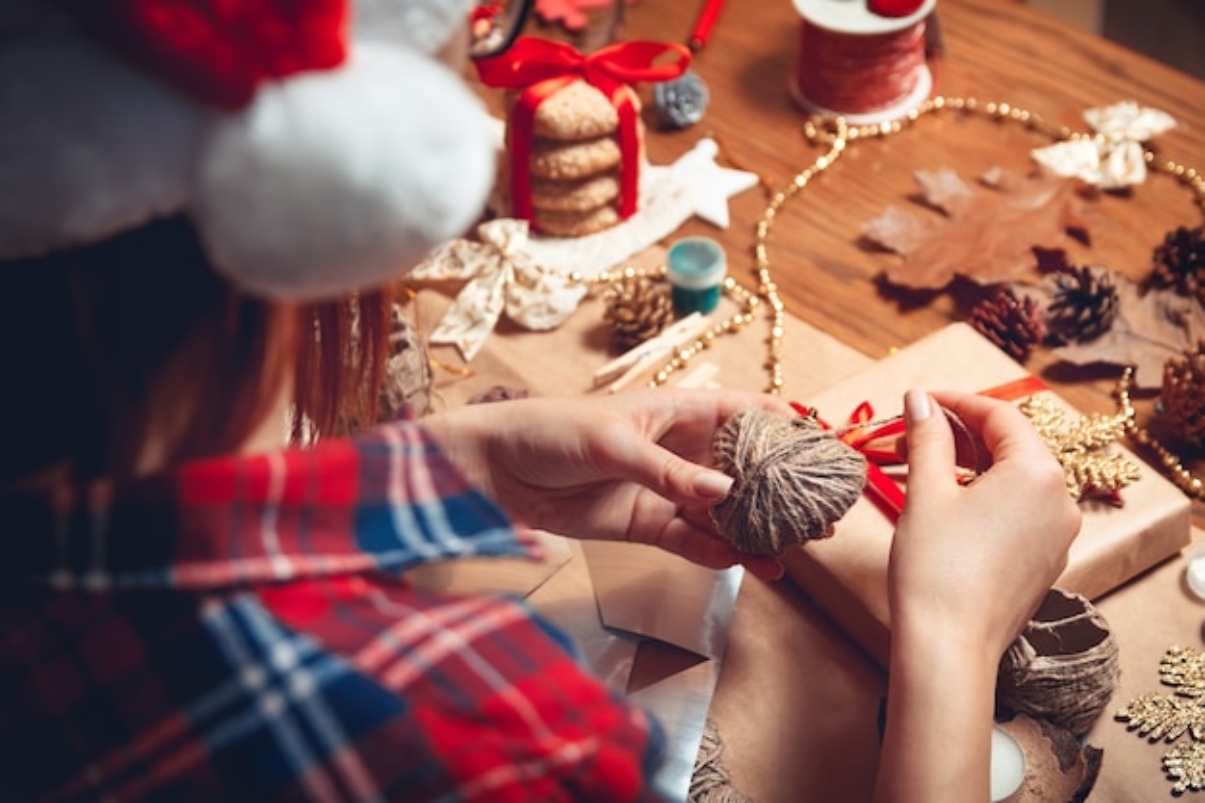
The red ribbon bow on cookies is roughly 4 inches across.
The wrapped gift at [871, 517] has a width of 7 inches.
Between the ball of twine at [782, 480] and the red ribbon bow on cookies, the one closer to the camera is the ball of twine.
